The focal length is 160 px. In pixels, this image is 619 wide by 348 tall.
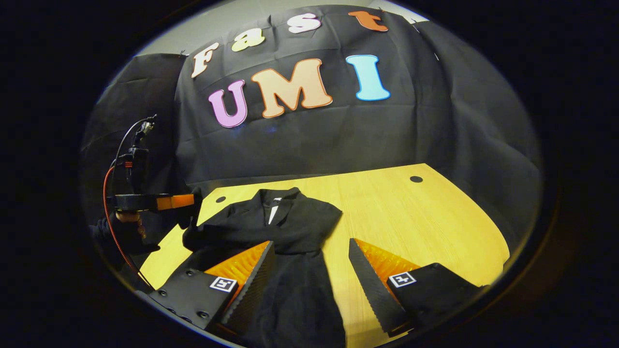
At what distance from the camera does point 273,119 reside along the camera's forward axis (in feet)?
2.397

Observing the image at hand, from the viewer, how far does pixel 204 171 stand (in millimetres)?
948

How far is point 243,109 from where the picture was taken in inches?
28.17

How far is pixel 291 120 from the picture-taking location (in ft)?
2.357

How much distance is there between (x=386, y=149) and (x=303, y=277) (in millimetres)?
701

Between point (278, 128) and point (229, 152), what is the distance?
0.353 meters

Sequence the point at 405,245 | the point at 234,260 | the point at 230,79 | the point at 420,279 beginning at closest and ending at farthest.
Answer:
the point at 420,279 < the point at 234,260 < the point at 405,245 < the point at 230,79

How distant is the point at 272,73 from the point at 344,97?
1.303ft

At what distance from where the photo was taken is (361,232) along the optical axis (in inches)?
13.77

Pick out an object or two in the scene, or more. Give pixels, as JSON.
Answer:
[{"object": "jacket", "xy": [290, 227]}, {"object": "red cable", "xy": [110, 225]}]

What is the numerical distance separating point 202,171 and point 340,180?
0.943 m

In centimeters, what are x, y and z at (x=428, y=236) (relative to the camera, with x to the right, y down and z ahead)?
(28.2, 12.4, 27.2)

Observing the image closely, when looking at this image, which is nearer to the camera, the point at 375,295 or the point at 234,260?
the point at 375,295

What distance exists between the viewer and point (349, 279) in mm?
242

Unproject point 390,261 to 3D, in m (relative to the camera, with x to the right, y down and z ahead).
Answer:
(0.063, 0.062, 0.096)

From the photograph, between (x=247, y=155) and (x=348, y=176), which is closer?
(x=348, y=176)

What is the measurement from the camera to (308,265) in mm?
292

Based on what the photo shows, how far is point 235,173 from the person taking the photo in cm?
91.7
